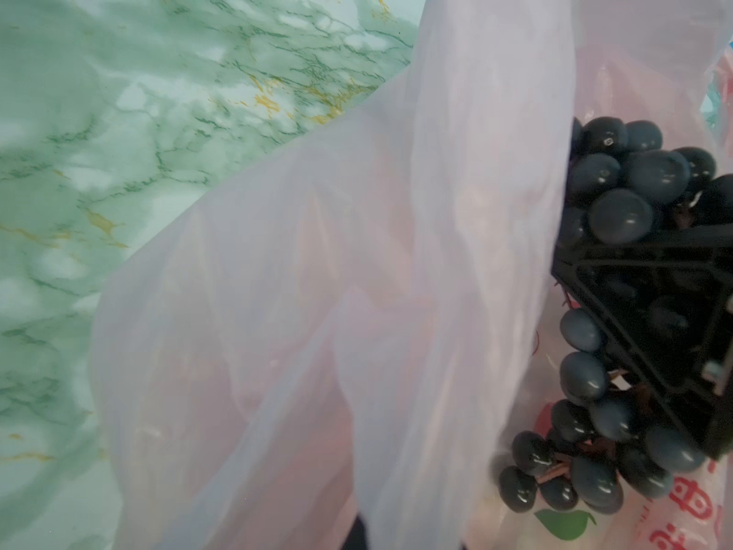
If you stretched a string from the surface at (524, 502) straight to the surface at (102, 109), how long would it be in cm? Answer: approximately 26.1 centimeters
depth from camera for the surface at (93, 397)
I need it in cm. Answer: approximately 13.4 centimeters
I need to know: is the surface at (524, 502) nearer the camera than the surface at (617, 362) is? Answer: nope
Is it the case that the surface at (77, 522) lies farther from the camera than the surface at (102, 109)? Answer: nope
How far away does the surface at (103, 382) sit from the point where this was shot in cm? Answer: approximately 13.5 centimeters
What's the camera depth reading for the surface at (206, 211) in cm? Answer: approximately 15.3 centimeters
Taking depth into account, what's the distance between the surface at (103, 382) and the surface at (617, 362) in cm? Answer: approximately 20.2 centimeters
